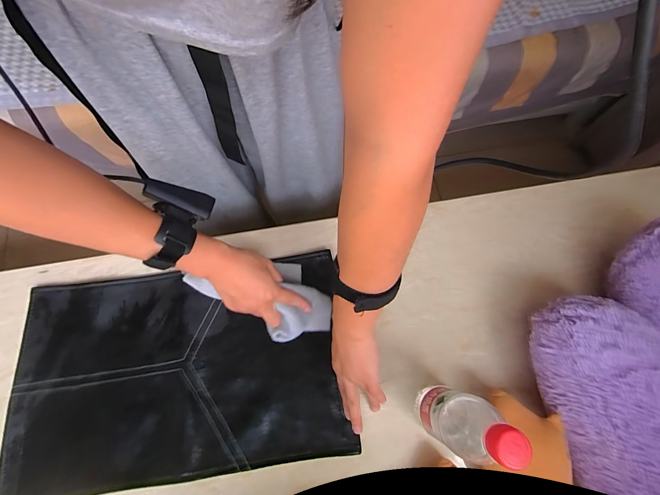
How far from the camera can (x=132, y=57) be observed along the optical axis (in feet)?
1.007

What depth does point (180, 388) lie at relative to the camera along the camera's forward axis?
1.349 ft

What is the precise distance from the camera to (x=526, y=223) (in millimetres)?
504

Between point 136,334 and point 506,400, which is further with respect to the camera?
point 136,334

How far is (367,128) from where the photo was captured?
0.158 meters

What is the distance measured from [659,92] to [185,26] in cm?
131.9

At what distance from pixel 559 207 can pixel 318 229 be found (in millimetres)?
416

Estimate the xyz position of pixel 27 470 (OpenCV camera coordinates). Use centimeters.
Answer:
(-37.9, 28.0, 38.9)

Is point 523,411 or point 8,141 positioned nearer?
point 8,141

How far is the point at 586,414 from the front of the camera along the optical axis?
341 mm

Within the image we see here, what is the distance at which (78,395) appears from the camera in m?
0.414

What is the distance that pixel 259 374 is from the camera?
0.420 meters

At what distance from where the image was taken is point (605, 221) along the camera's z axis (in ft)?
1.691

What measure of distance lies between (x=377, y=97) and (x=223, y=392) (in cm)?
41.0

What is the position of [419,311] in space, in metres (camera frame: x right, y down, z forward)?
(0.132, 0.094, 0.457)

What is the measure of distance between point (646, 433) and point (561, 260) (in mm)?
238

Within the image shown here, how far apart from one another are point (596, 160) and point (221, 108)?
129.4cm

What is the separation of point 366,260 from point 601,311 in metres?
0.324

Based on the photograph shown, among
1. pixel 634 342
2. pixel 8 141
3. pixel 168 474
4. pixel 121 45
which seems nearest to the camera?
pixel 8 141

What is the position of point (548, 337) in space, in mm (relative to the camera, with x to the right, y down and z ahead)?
(263, 109, 373)

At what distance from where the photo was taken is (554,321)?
375mm

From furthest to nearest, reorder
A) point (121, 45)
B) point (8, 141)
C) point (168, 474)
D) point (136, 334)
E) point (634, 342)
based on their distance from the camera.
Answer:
point (136, 334) > point (168, 474) > point (634, 342) > point (121, 45) > point (8, 141)
